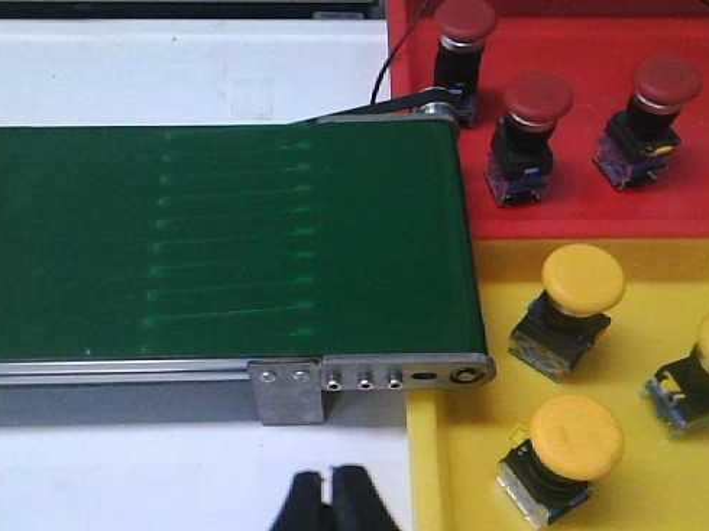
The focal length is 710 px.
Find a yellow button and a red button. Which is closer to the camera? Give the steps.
Yellow button: pixel (575, 434), depth ~ 29.7 cm
Red button: pixel (469, 25), depth ~ 43.1 cm
Depths: 29.7 < 43.1
Closer: yellow button
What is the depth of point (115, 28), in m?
0.554
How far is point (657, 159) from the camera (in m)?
0.437
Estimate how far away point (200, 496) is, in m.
0.366
